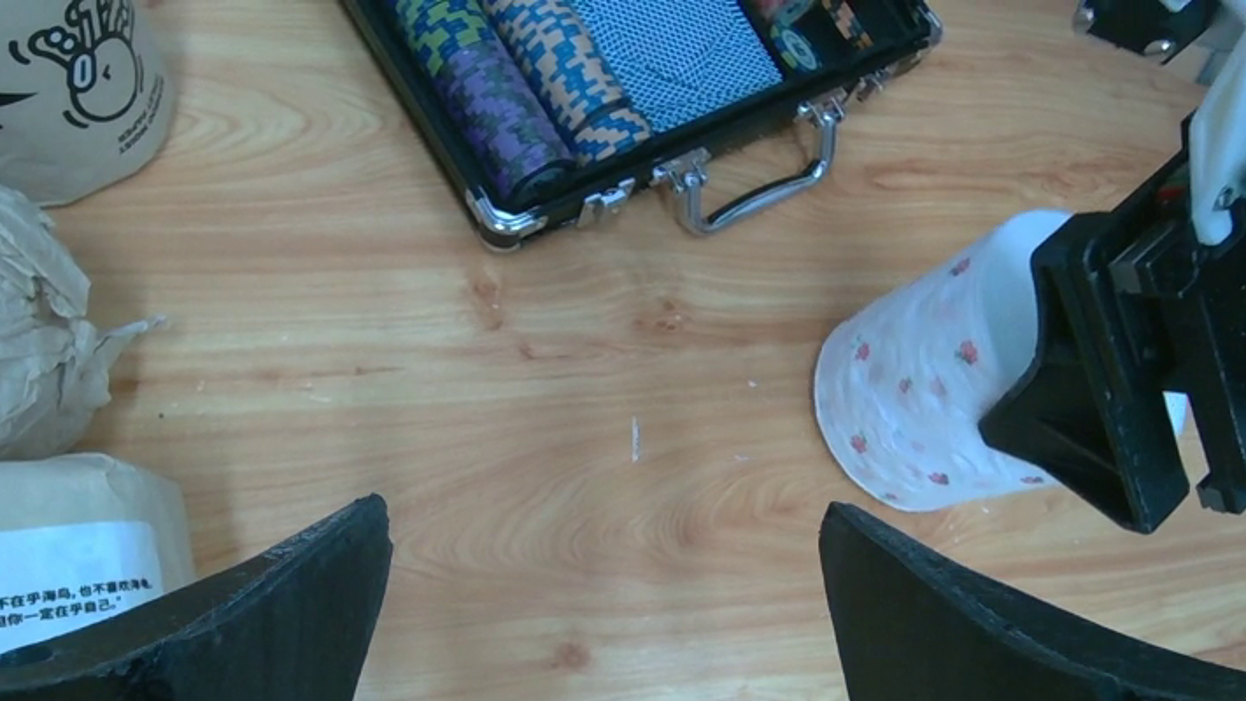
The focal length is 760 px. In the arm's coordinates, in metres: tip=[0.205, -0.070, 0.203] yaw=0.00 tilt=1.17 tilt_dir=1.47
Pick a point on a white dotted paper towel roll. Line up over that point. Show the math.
White dotted paper towel roll: at (929, 354)
Where the gripper would land: (501, 581)
Offset right in the image ~ 0.157 m
Offset up in the image ~ 0.087 m
Image right, in the arm's axes = (cos(yaw), sin(yaw)) = (cos(0.00), sin(0.00)) = (1.000, 0.000)
Image up, in the arm's axes = (-sin(yaw), cos(yaw)) = (0.000, 1.000)
Move = offset right * image right + offset up * image up = 0.157 * (1.000, 0.000) + 0.087 * (0.000, 1.000) = (0.157, 0.087) m
Target = tip + move = (0.205, -0.070) + (0.157, 0.087) = (0.362, 0.017) m
Length of the move = sqrt(0.157**2 + 0.087**2) = 0.179 m
Lined up already (within 0.02 m)? 0.179 >= 0.02, so no
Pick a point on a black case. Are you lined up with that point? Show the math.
Black case: at (857, 69)
Where the gripper would land: (501, 581)
Offset right in the image ~ 0.175 m
Offset up in the image ~ 0.274 m
Image right, in the arm's axes = (cos(yaw), sin(yaw)) = (cos(0.00), sin(0.00)) = (1.000, 0.000)
Image up, in the arm's axes = (-sin(yaw), cos(yaw)) = (0.000, 1.000)
Move = offset right * image right + offset up * image up = 0.175 * (1.000, 0.000) + 0.274 * (0.000, 1.000) = (0.175, 0.274) m
Target = tip + move = (0.205, -0.070) + (0.175, 0.274) = (0.380, 0.204) m
Length of the move = sqrt(0.175**2 + 0.274**2) = 0.325 m
Lined up (within 0.02 m)? 0.325 >= 0.02, so no
